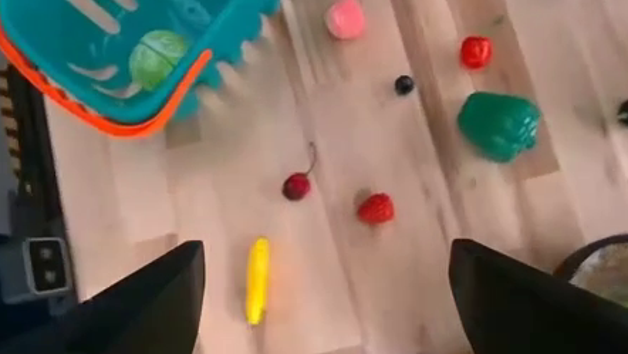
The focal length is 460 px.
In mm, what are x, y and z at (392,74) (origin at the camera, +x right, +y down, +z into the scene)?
(63, -83, 380)

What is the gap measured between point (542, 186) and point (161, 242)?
1.005 ft

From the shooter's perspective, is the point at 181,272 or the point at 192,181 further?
the point at 192,181

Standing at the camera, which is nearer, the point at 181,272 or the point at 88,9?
the point at 181,272

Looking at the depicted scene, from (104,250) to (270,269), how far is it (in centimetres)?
14.2

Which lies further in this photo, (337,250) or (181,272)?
(337,250)

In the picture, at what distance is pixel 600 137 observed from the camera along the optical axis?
1.202ft

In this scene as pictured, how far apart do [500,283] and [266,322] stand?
0.995 ft

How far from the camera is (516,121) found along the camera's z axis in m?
0.334

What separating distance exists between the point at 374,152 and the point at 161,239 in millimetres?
189

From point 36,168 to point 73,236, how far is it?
7.2 cm

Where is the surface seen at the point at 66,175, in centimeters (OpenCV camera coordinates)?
(-21.6, -0.1, 38.8)

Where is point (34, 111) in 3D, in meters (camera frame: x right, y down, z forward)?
(-0.252, -0.059, 0.399)

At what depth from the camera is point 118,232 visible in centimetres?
37.8

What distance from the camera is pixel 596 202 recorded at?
36.2 centimetres

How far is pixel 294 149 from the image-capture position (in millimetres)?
378

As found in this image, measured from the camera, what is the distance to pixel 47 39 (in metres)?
0.338

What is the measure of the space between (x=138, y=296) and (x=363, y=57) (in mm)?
338

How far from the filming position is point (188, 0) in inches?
15.71

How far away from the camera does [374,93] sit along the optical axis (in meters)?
0.379

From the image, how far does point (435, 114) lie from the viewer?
0.375 metres
